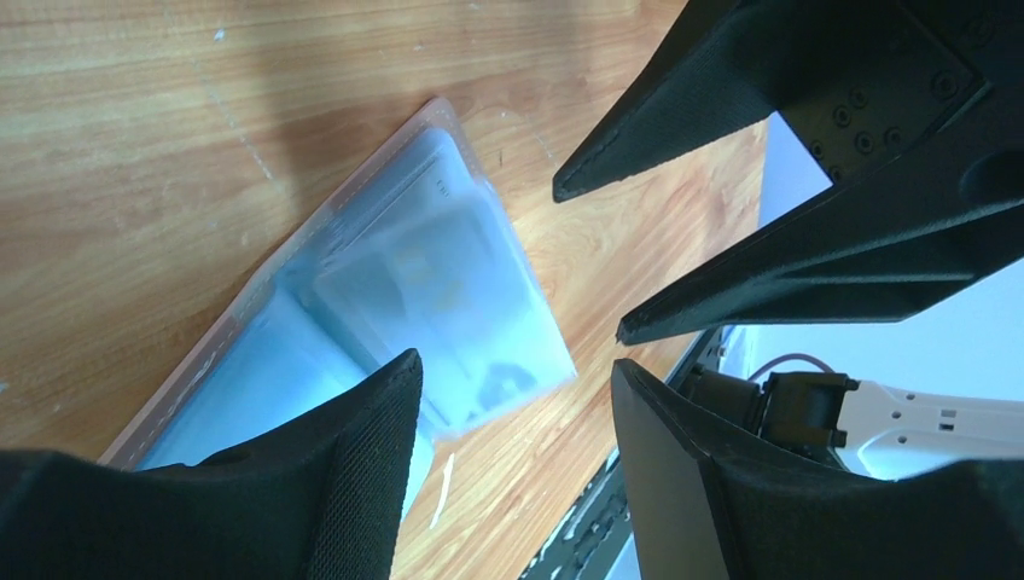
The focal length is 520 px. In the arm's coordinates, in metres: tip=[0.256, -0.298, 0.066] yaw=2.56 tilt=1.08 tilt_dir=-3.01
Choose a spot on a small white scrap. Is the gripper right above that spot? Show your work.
Small white scrap: at (449, 465)
Spot straight below the gripper: (384, 321)
Offset right in the image ~ 0.034 m
Offset up in the image ~ -0.075 m
Image right, in the arm's axes = (cos(yaw), sin(yaw)) = (cos(2.56), sin(2.56)) = (-0.836, 0.549)
Image up, in the arm's axes = (-sin(yaw), cos(yaw)) = (-0.549, -0.836)
Move = offset right * image right + offset up * image up = 0.034 * (-0.836, 0.549) + (-0.075) * (-0.549, -0.836) = (0.013, 0.081) m
New position = tip + move = (0.256, -0.298) + (0.013, 0.081) = (0.269, -0.217) m
Length of the move = sqrt(0.013**2 + 0.081**2) = 0.082 m
Lined up (within 0.02 m)? 0.082 >= 0.02, so no
